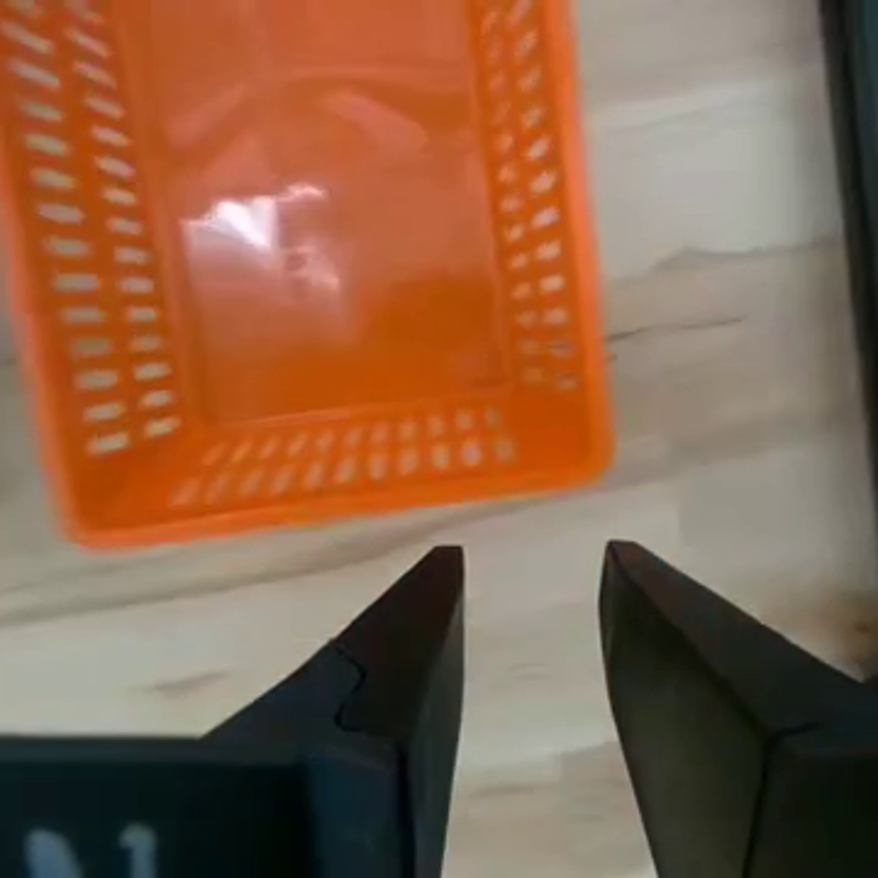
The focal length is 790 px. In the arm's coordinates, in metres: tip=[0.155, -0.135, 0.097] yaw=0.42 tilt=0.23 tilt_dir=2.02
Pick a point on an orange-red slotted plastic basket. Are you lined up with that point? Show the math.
Orange-red slotted plastic basket: at (289, 245)
Going straight down, the gripper lands at: (510, 496)
Gap right in the picture ≈ -0.058 m
Gap up in the picture ≈ 0.057 m
Picture right, in the arm's axes = (cos(yaw), sin(yaw)) = (cos(0.42), sin(0.42)) = (0.913, 0.408)
Picture up, in the arm's axes = (-sin(yaw), cos(yaw)) = (-0.408, 0.913)
Move = gap right × picture right + gap up × picture up = -0.058 × (0.913, 0.408) + 0.057 × (-0.408, 0.913) = (-0.076, 0.028) m
Goal = tip + move = (0.155, -0.135) + (-0.076, 0.028) = (0.079, -0.107) m
Distance to move = √((-0.076)² + 0.028²) = 0.081 m
Lined up (within 0.02 m)? 0.081 ≥ 0.02, so no
